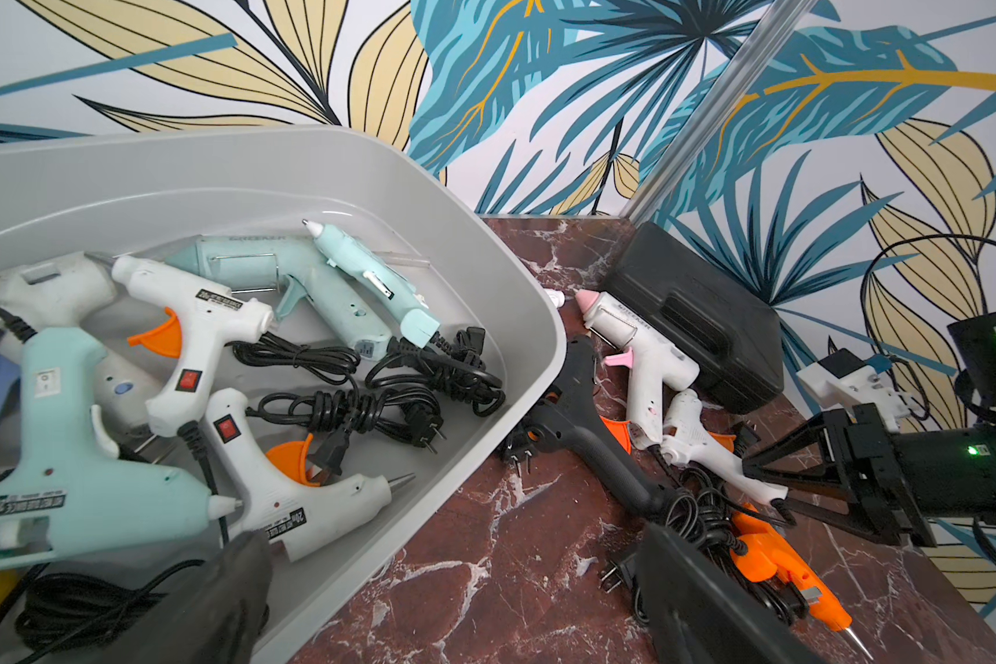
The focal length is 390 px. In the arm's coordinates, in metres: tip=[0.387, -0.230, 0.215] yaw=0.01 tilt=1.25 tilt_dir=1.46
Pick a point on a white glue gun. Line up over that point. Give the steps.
White glue gun: pixel (302, 515)
Where the gripper would land: (333, 645)
Gap right in the picture: about -0.034 m
Gap up in the picture: about 0.055 m
Picture right, in the arm's axes = (cos(yaw), sin(yaw)) = (cos(0.01), sin(0.01)) = (1.000, 0.010)
Picture up, in the arm's axes = (-sin(yaw), cos(yaw)) = (-0.010, 1.000)
Move = gap right * picture right + gap up * picture up = -0.034 * (1.000, 0.010) + 0.055 * (-0.010, 1.000) = (-0.035, 0.055) m
New position = tip + move = (0.387, -0.230) + (-0.035, 0.055) = (0.352, -0.175) m
Length of the move = sqrt((-0.035)^2 + 0.055^2) = 0.065 m
Lined up already (within 0.02 m)? 0.065 >= 0.02, so no
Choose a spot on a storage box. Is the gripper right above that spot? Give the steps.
Storage box: pixel (4, 205)
Where the gripper would land: (333, 645)
Gap right in the picture: about -0.267 m
Gap up in the picture: about 0.201 m
Picture right, in the arm's axes = (cos(yaw), sin(yaw)) = (cos(0.01), sin(0.01)) = (1.000, 0.010)
Picture up, in the arm's axes = (-sin(yaw), cos(yaw)) = (-0.010, 1.000)
Move = gap right * picture right + gap up * picture up = -0.267 * (1.000, 0.010) + 0.201 * (-0.010, 1.000) = (-0.269, 0.198) m
New position = tip + move = (0.387, -0.230) + (-0.269, 0.198) = (0.118, -0.032) m
Length of the move = sqrt((-0.269)^2 + 0.198^2) = 0.334 m
Lined up (within 0.02 m)? 0.334 >= 0.02, so no
